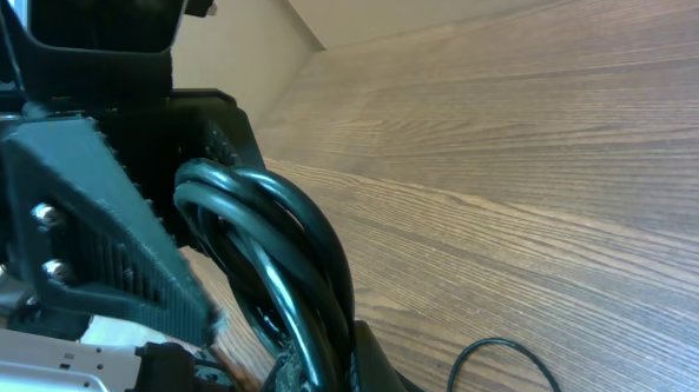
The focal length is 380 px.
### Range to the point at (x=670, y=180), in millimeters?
It's 361 millimetres away.

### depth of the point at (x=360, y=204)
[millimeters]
The point at (x=360, y=204) sits about 610 millimetres away.

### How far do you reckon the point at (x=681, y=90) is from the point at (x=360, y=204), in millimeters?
Just about 412 millimetres.

